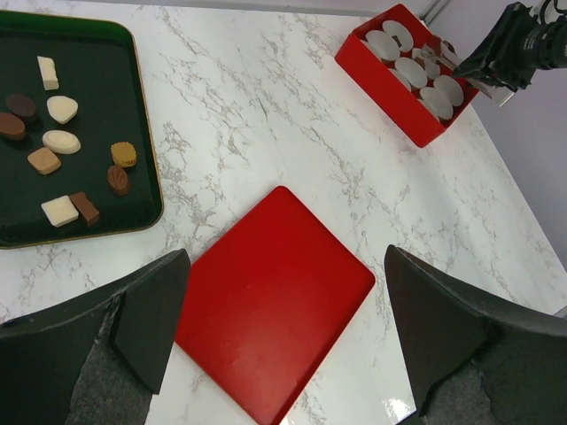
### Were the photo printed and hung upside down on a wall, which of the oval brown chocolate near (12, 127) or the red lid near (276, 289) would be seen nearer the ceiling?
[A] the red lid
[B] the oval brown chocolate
[A] the red lid

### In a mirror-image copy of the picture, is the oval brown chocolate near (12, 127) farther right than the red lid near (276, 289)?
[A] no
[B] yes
[B] yes

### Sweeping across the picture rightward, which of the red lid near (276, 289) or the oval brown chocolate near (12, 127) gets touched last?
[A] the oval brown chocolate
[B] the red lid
[B] the red lid

